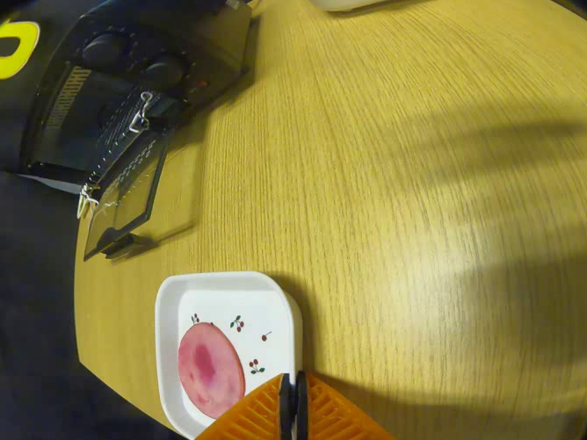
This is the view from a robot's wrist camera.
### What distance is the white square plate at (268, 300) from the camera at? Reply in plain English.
The distance between the lens and the white square plate at (268, 300) is 15.9 centimeters.

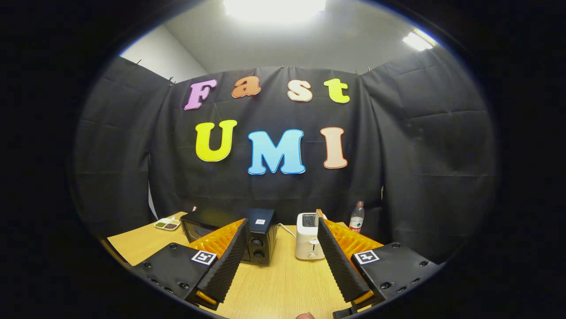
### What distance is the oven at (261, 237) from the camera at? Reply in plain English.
The distance between the lens and the oven at (261, 237) is 35.5 centimeters.

